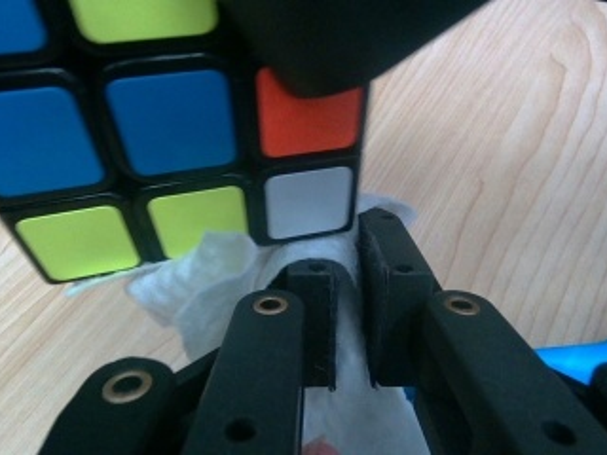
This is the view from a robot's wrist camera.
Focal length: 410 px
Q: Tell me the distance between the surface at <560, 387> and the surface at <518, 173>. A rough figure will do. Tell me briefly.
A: About 191 mm apart.
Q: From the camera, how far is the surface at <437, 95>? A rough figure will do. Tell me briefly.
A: Roughly 269 mm from the viewpoint.
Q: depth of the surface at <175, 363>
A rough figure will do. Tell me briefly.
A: 178 mm, roughly.
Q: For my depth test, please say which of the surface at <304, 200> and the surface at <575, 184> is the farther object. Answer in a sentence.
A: The surface at <575, 184>, it's more distant.
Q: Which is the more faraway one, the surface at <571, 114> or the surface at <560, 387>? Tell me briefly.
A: Farther: the surface at <571, 114>
